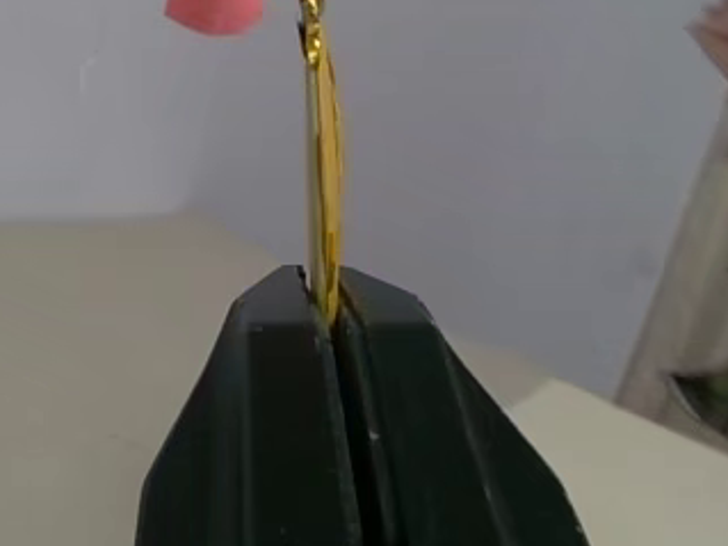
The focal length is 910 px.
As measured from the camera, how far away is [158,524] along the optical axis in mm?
62

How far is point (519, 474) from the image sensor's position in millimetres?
70

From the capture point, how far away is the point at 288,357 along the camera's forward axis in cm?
7.3

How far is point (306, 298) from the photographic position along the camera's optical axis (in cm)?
8.4

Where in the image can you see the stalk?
(318, 163)

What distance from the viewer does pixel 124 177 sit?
2.639ft

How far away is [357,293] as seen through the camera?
0.085 metres

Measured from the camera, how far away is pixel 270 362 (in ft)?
0.238

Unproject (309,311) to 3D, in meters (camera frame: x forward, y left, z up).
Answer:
(0.080, 0.005, -0.003)

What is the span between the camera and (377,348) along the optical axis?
0.076 metres
